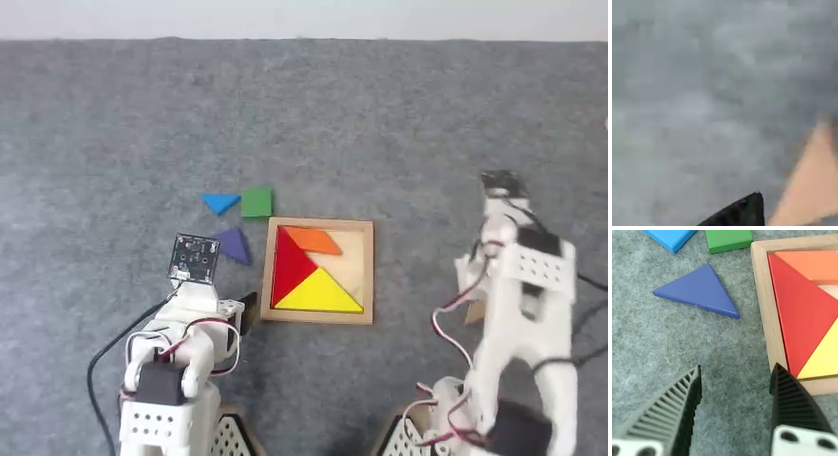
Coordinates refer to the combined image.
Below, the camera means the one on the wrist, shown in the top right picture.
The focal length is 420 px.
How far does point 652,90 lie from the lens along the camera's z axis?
154mm

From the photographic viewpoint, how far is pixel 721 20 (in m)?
0.14

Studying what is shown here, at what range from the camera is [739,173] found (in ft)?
0.52

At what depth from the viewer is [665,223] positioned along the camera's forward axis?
0.17 m

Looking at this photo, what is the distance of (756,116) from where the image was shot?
152mm

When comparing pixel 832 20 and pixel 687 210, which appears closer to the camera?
pixel 832 20

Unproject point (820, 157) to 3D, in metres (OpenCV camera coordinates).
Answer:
(0.035, 0.016, 0.151)

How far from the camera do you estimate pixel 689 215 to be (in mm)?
167

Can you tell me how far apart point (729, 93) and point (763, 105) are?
1.3cm

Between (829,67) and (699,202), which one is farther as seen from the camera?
(699,202)

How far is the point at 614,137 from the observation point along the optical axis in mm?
161

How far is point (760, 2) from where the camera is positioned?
0.459 feet

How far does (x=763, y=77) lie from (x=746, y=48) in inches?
0.46

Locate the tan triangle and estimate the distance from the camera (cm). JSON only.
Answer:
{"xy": [811, 183], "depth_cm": 15.4}

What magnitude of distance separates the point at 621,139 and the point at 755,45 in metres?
0.06

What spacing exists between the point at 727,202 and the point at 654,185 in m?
0.03

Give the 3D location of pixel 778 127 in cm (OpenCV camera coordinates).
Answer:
(1.9, 0.5, 15.2)
